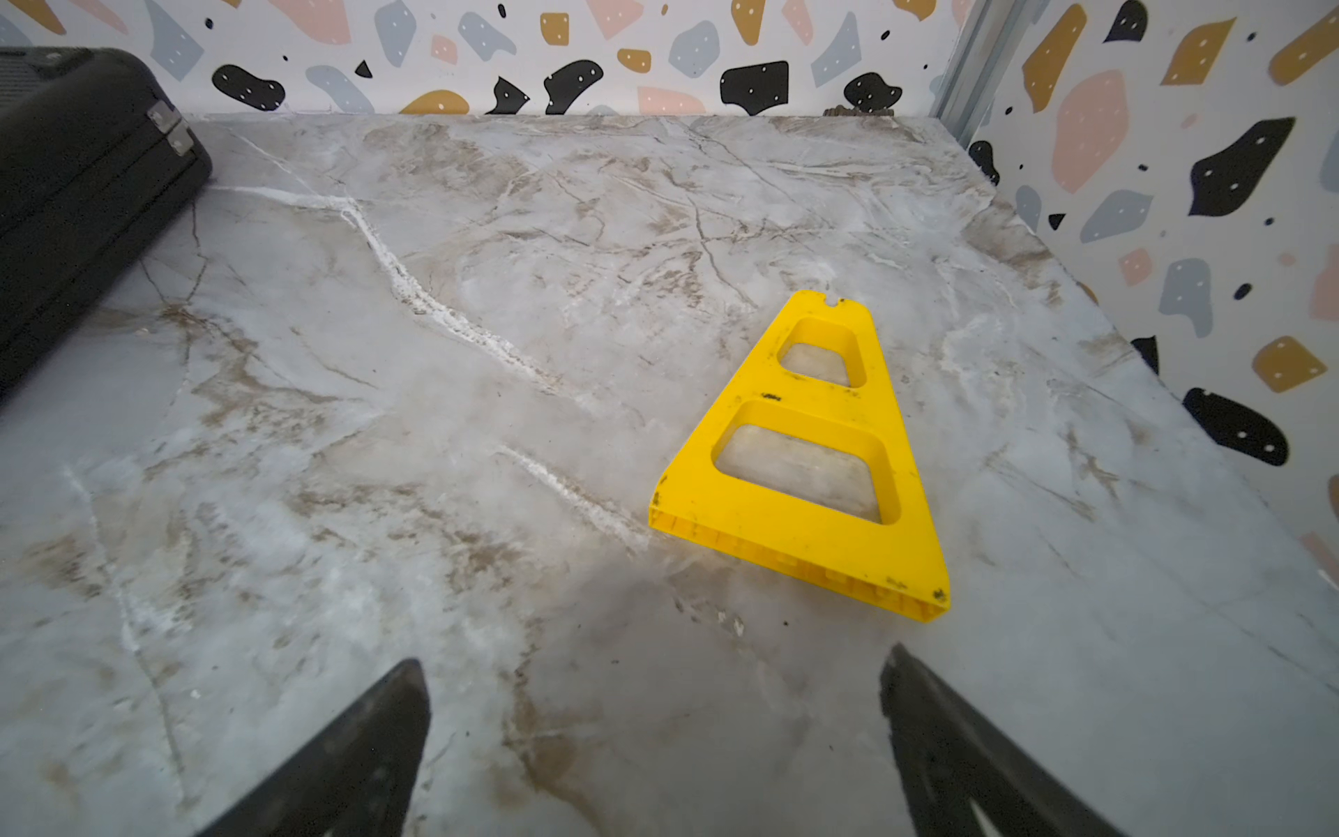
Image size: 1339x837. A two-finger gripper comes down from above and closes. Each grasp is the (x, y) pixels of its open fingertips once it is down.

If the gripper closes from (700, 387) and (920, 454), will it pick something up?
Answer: Yes

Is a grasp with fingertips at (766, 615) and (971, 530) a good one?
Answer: No

